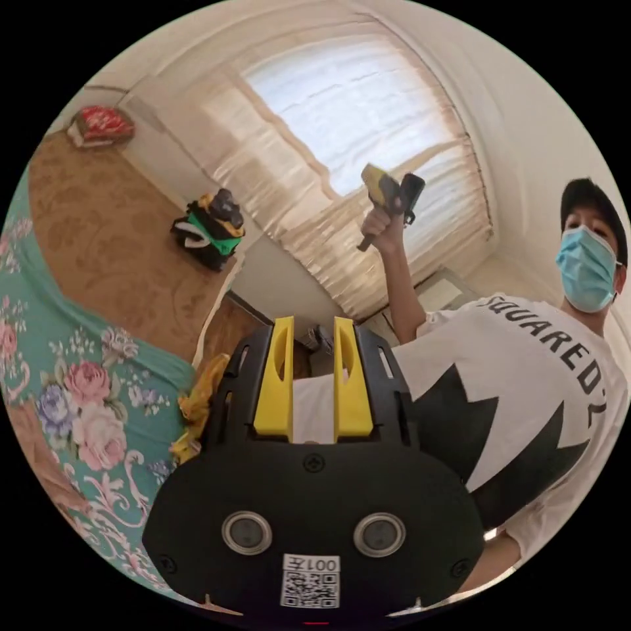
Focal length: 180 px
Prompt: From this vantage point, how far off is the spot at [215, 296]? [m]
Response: Approximately 0.881 metres.

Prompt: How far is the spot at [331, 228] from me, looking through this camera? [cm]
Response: Estimated at 156.7 centimetres.

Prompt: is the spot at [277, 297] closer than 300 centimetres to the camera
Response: yes

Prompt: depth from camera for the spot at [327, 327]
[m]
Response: Looks like 2.452 metres.

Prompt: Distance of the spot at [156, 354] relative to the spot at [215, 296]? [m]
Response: About 0.477 metres, straight-line.

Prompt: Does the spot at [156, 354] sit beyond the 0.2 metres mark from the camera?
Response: yes

